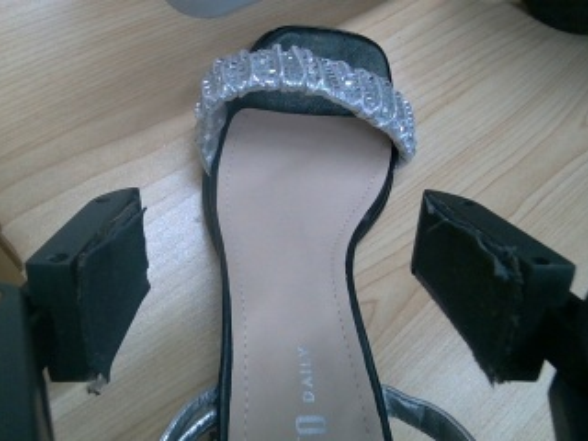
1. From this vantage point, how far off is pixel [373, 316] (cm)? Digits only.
17.8
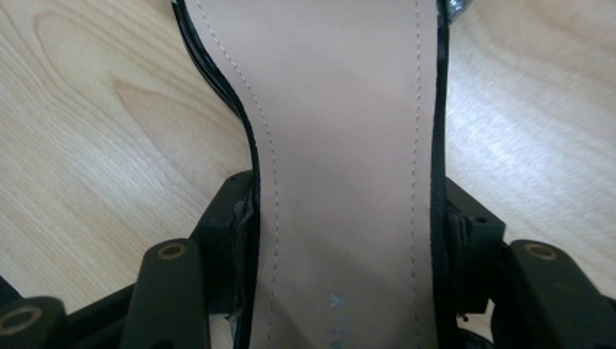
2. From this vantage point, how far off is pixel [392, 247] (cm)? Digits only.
7.5
